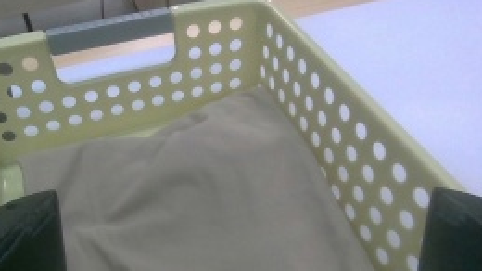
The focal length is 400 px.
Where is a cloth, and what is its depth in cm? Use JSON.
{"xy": [208, 190], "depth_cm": 22.7}
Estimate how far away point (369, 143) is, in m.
0.194
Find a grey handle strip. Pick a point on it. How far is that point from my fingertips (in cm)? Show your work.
Where the fingertips would meet: pixel (236, 208), depth: about 11.4 cm
Grey handle strip: pixel (106, 32), depth: about 24.7 cm
Ahead = object depth - fingertip depth = 24.7 - 11.4 = 13.3 cm
Right of the fingertips: about -6.9 cm
Down from the fingertips: about -9.9 cm
Straight-line distance = sqrt(ahead^2 + right^2 + down^2) = sqrt(13.3^2 + (-6.9)^2 + (-9.9)^2) = 18.0 cm
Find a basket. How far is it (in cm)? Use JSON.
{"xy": [327, 117], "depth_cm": 22.3}
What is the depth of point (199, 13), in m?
0.259
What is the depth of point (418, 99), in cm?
32.4
